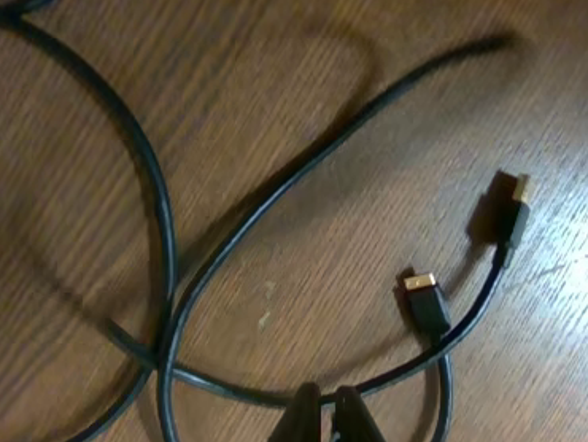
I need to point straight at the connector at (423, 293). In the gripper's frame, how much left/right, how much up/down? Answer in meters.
Move 0.039m to the right and 0.052m down.
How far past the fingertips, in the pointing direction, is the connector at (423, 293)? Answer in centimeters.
12.1cm from the fingertips.
